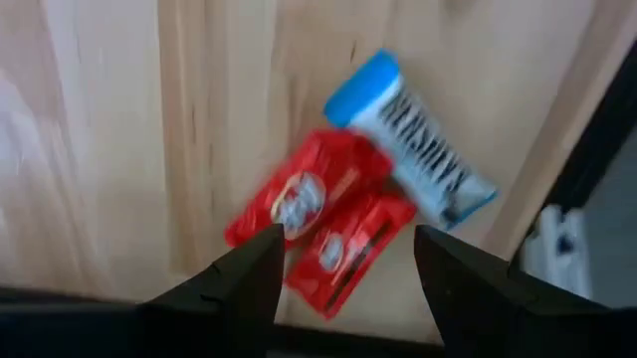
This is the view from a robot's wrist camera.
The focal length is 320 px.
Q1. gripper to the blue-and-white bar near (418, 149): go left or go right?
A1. Right.

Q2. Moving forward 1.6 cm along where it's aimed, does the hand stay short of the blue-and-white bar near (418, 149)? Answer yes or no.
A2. Yes

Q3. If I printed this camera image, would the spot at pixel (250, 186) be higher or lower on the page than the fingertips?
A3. The spot at pixel (250, 186) is higher in the camera image.

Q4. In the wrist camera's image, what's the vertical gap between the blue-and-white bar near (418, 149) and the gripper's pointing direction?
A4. Shift 2.2 cm up to line up.

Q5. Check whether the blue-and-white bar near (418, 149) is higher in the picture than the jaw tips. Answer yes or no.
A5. Yes.

